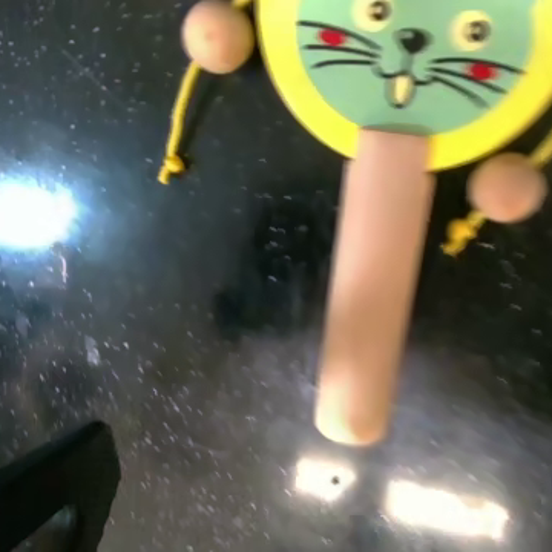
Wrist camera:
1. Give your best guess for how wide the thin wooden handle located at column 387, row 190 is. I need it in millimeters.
roughly 14 millimeters
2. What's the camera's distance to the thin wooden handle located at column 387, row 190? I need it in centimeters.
7.9 centimeters.
